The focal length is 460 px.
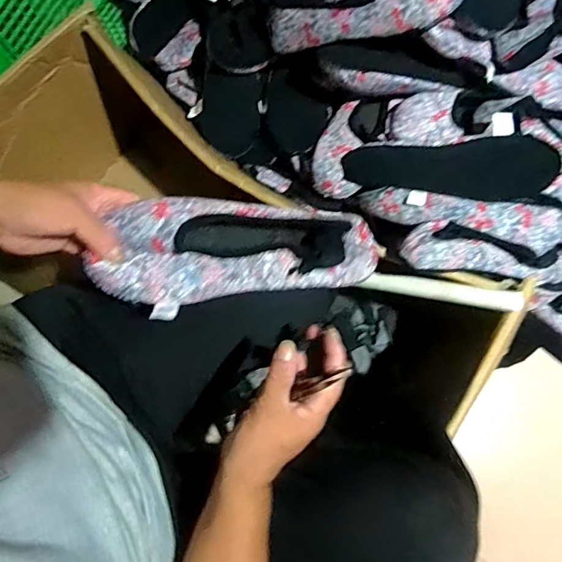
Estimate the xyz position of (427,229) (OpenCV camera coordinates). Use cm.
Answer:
(18.0, -6.4, 57.1)

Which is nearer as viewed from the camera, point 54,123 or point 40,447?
point 40,447

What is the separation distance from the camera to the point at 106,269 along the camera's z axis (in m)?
0.400

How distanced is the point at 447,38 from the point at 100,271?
1.688 ft

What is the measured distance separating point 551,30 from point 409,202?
0.264m

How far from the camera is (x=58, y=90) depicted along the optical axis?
2.312 ft

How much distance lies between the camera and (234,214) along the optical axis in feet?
1.364

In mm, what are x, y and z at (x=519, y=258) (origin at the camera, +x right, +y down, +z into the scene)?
(294, -28, 572)

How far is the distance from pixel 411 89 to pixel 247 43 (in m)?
0.253

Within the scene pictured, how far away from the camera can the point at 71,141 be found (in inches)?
31.12

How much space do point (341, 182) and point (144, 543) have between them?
1.615 ft

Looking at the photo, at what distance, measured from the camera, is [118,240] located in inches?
15.72

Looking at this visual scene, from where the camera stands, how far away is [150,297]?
0.405m

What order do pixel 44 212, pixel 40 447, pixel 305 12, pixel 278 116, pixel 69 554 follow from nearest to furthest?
1. pixel 69 554
2. pixel 40 447
3. pixel 44 212
4. pixel 305 12
5. pixel 278 116

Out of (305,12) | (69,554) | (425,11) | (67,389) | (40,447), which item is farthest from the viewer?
(305,12)

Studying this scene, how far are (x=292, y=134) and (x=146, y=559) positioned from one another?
22.62 inches

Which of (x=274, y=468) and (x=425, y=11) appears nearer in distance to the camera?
(x=274, y=468)

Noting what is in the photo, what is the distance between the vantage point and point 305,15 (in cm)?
61.0

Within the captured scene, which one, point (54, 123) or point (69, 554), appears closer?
point (69, 554)

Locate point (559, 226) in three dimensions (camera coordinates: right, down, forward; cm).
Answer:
(34.2, -6.7, 56.9)

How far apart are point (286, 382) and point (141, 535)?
0.555 ft

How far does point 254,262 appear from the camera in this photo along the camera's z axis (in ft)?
1.344

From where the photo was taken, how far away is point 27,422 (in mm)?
328
